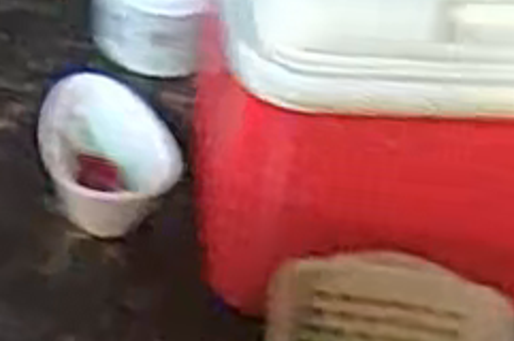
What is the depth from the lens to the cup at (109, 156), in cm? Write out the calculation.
Edge pixels: (109, 75), (109, 240)
Physical span parallel to the image plane: about 11.0 cm
Apparent span = 240 - 75 = 165 px
Focal length: about 1410 px
Depth = focal length * physical span / apparent span = 1410 * 11.0 / 165 = 94.0 cm
